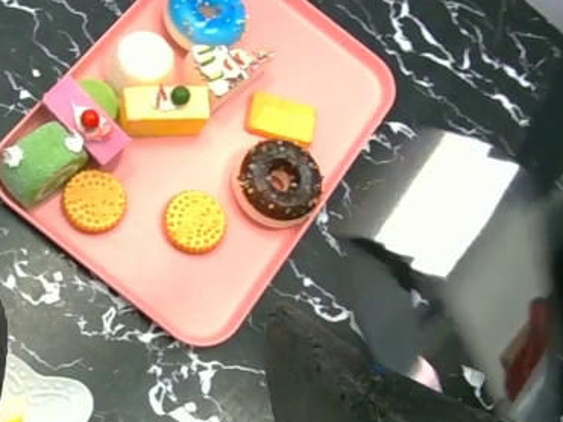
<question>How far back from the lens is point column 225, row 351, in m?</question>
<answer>0.485</answer>
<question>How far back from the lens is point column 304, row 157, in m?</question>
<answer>0.523</answer>
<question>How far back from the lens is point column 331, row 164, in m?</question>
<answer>0.564</answer>
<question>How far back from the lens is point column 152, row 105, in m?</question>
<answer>0.479</answer>
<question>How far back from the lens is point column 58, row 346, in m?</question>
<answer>0.438</answer>
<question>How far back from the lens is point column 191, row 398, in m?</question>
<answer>0.465</answer>
